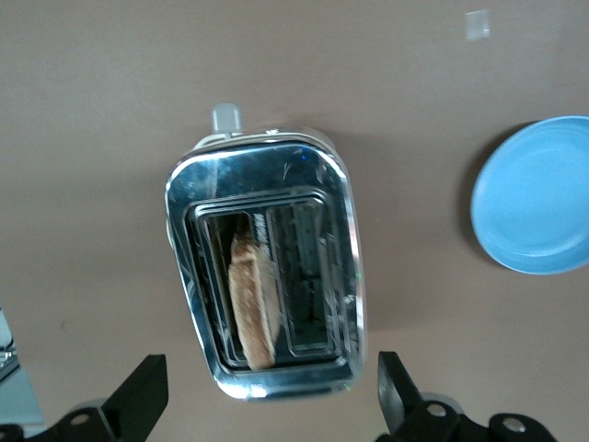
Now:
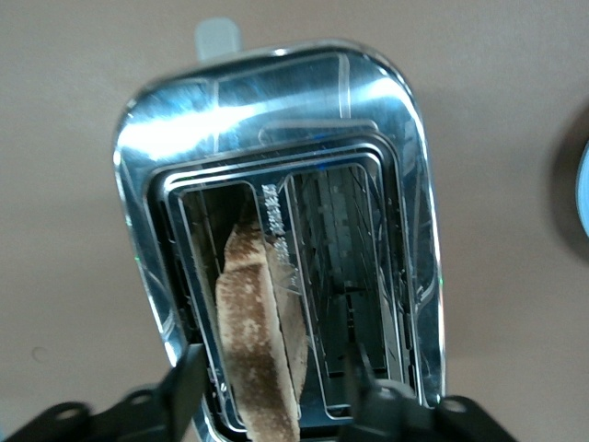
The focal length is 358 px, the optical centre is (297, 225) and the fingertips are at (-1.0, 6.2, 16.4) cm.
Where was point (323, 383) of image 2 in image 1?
[290, 333]
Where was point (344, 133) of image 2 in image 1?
[301, 187]
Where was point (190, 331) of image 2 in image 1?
[206, 300]
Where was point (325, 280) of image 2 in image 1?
[294, 269]
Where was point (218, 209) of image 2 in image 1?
[223, 223]
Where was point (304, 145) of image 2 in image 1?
[279, 192]
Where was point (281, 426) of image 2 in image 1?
[263, 349]
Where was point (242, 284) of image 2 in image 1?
[243, 271]
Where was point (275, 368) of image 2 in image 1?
[261, 316]
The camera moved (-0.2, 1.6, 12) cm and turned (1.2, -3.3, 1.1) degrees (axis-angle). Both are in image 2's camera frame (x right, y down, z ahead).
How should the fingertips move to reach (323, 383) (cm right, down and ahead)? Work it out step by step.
Same point in image 1: (290, 333)
Lens distortion: small
Corrected for the turn = (290, 333) rotated by (-1.2, 3.3, -1.1) degrees = (313, 341)
Disparity in y = 341 − 383 = -42 px
Pixels from centre = 341 − 225 = 116 px
Depth = (focal length × move down − pixels from centre × move ahead) ÷ disparity = (358 × 1.6 − 116 × 12) ÷ (-42) = (572.8 − 1392) ÷ (-42) = -819.2 ÷ (-42) = 19.5 cm
Right of the camera = (x − centre x) × depth ÷ focal length = (323 − 297) × 19.5 ÷ 358 = 1.4 cm
Down from the camera = (y − centre y) × depth ÷ focal length = (383 − 225) × 19.5 ÷ 358 = 8.6 cm
From the fingertips = (right, down, depth) − fingertips = (1.4, 8.6, 19.5) − (-1.0, 6.2, 16.4) = (2.4, 2.4, 3.1) cm
Would the fingertips close on that exact spot? no
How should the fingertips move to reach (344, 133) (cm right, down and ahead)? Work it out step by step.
Same point in image 1: (301, 187)
Lens distortion: small
Corrected for the turn = (301, 187) rotated by (-1.2, 3.3, -1.1) degrees = (321, 194)
Disparity in y = 194 − 133 = 61 px
Pixels from centre = 194 − 225 = -31 px
Depth = (focal length × move down − pixels from centre × move ahead) ÷ disparity = (358 × 1.6 − (-31) × 12) ÷ 61 = (572.8 − (-372)) ÷ 61 = 944.8 ÷ 61 = 15.5 cm
Right of the camera = (x − centre x) × depth ÷ focal length = (344 − 297) × 15.5 ÷ 358 = 2.0 cm
Down from the camera = (y − centre y) × depth ÷ focal length = (133 − 225) × 15.5 ÷ 358 = -4.0 cm
From the fingertips = (right, down, depth) − fingertips = (2.0, -4.0, 15.5) − (-1.0, 6.2, 16.4) = (3.0, -10.2, -0.9) cm
Would the fingertips close on that exact spot? no
